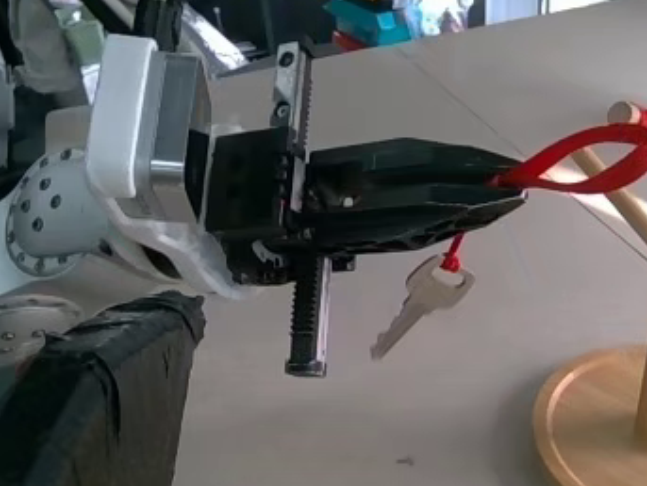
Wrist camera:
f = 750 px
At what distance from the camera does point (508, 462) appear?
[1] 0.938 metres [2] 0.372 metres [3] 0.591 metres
[2] 0.372 metres
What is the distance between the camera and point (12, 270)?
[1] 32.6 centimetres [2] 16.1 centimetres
[1] 32.6 centimetres
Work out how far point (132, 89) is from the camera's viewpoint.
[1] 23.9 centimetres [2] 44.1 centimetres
[1] 23.9 centimetres
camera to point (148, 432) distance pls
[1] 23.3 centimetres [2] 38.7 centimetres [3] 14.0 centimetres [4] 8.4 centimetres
[4] 8.4 centimetres
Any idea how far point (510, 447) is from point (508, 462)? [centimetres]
1.0 centimetres.
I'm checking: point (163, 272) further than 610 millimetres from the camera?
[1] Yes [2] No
[2] No
